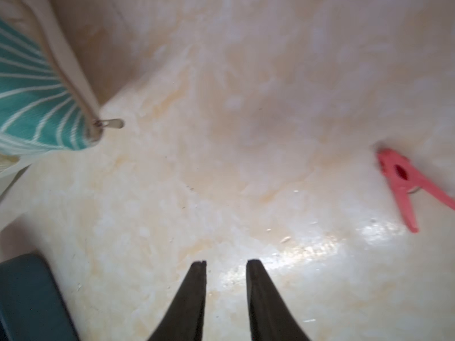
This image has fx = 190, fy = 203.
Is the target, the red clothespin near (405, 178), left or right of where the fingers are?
Right
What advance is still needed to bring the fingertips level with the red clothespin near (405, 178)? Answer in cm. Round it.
6 cm
